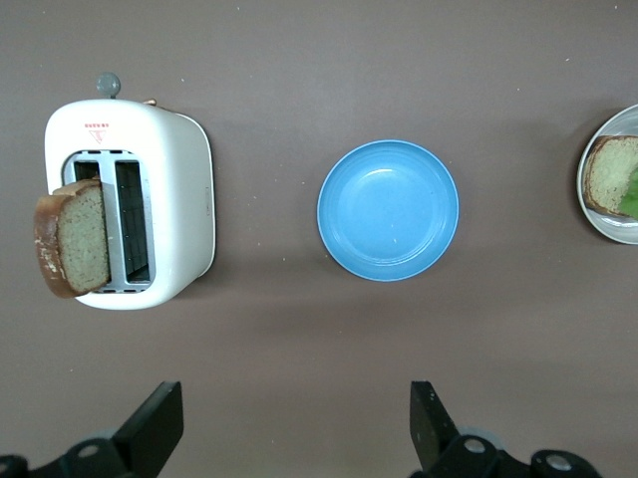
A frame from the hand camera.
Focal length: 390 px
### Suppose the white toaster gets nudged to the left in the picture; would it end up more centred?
No

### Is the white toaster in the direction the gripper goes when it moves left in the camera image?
Yes

